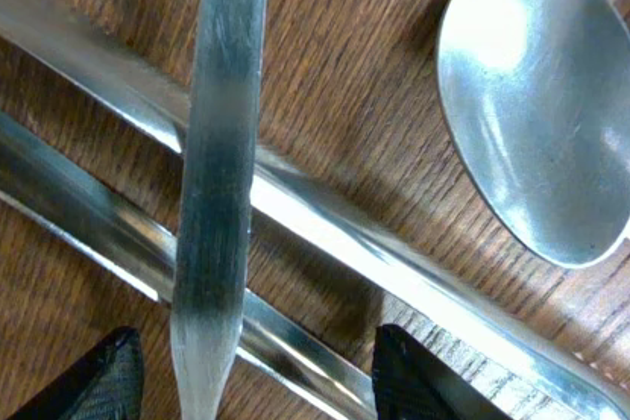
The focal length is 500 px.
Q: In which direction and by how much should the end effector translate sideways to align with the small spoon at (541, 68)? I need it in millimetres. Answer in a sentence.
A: With respect to the gripper tips, the lateral displacement of the small spoon at (541, 68) is 41 millimetres to the right.
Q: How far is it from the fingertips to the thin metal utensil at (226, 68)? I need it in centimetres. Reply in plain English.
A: Straight-line range from the fingertips to the thin metal utensil at (226, 68): 5.8 centimetres.
